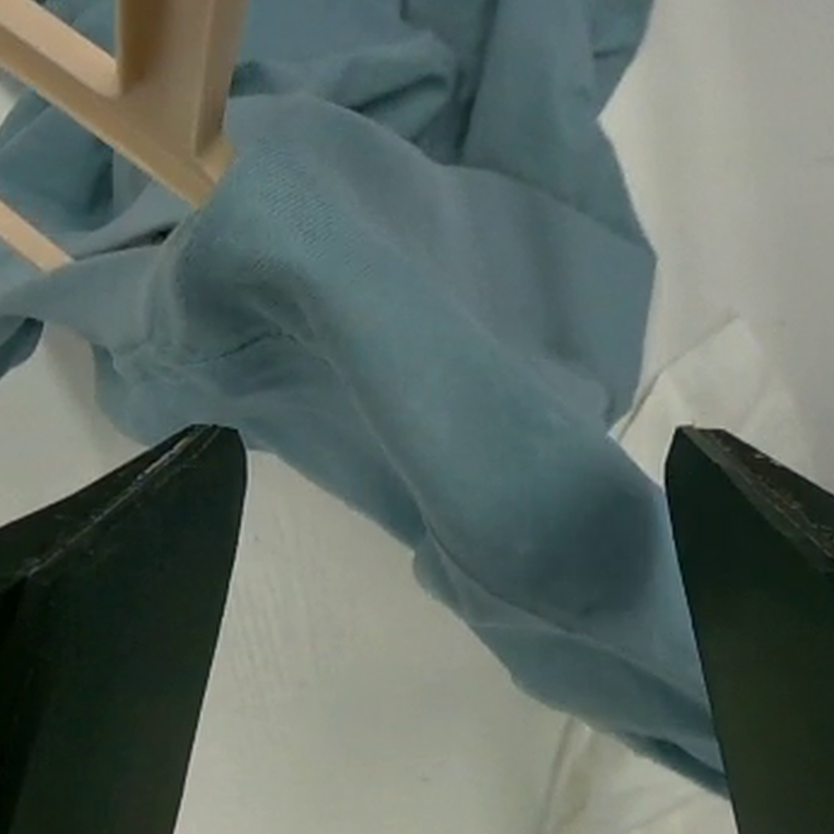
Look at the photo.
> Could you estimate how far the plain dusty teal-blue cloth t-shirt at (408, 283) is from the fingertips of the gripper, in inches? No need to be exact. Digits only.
1
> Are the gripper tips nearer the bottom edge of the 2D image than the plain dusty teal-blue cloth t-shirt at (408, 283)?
yes
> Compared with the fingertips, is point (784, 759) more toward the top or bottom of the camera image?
bottom
